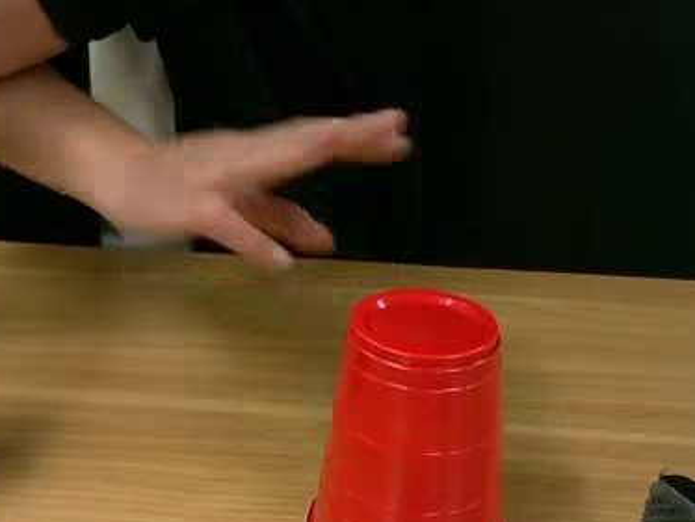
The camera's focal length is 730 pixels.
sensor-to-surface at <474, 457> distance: 295 mm
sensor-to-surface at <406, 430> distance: 284 mm
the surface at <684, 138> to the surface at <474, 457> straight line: 544 mm
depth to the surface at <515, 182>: 717 mm
